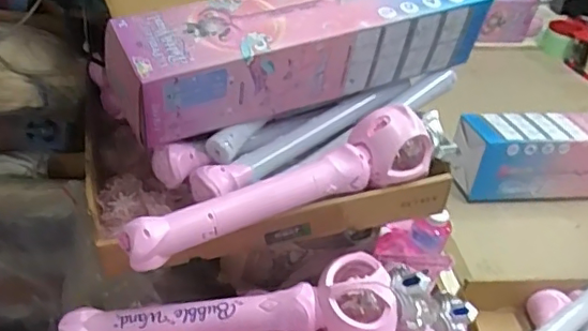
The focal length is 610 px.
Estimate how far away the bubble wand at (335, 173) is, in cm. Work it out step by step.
Endpoints: (120, 238), (428, 133)
Actual size ≈ 32.2 cm
Size in pixels = √((428 - 120)² + (238 - 133)²) = 325 px
Depth = focal length × actual size / size in pixels = 610 × 32.2 / 325 = 60.4 cm
